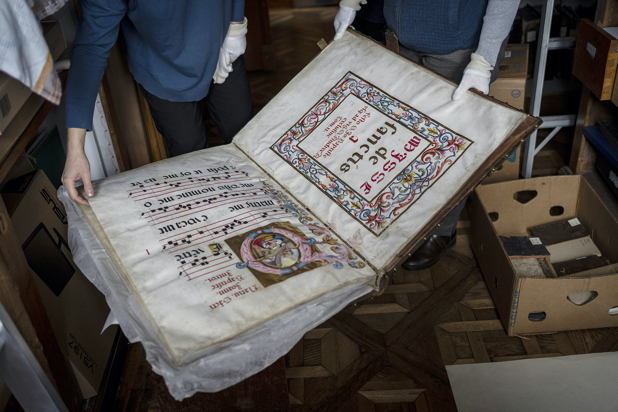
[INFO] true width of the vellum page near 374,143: 50 centimeters.
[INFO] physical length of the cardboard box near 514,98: 46 centimeters.
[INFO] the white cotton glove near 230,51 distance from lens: 157 centimeters.
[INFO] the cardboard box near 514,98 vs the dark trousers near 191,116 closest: The dark trousers.
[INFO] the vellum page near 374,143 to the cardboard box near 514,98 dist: 85 centimeters.
